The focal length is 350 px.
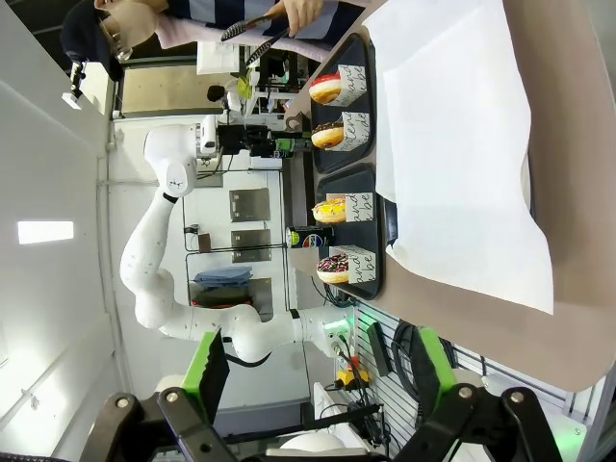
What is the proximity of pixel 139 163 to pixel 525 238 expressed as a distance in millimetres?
4456

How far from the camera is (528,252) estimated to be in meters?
0.283

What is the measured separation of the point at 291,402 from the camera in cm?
466.0

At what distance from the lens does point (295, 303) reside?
14.850ft

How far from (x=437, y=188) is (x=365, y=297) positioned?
1.065 ft

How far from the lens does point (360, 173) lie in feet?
2.250

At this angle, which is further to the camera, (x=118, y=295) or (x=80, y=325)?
(x=118, y=295)

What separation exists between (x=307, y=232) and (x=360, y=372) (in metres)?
0.527

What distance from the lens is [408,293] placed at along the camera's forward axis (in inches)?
21.70

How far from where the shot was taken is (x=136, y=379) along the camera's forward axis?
388.0cm

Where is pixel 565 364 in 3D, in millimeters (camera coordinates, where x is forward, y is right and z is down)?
(261, 254, 125)

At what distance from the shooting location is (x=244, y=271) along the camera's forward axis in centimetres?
431.1

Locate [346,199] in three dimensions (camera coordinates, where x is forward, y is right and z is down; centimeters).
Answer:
(64.6, 7.1, -7.1)

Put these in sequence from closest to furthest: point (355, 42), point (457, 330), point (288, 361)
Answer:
point (457, 330) < point (355, 42) < point (288, 361)

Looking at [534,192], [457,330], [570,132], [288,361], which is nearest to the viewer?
[570,132]

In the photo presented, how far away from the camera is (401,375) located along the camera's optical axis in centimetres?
83.0

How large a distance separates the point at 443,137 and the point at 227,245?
4048 mm

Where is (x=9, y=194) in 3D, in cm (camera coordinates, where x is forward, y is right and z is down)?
(187.1, -221.1, -31.7)

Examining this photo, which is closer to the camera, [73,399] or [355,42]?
[355,42]

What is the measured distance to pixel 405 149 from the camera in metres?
0.467

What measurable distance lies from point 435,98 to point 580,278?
0.293 metres

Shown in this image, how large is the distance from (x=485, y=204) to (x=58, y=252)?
10.864 ft
